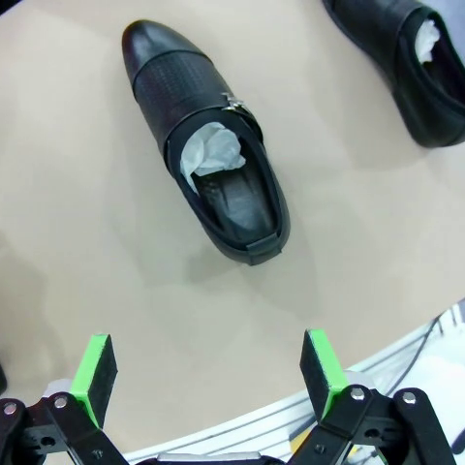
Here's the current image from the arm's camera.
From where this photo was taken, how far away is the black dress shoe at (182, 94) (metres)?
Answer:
It's 0.274 metres away.
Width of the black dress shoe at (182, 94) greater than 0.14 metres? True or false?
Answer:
false
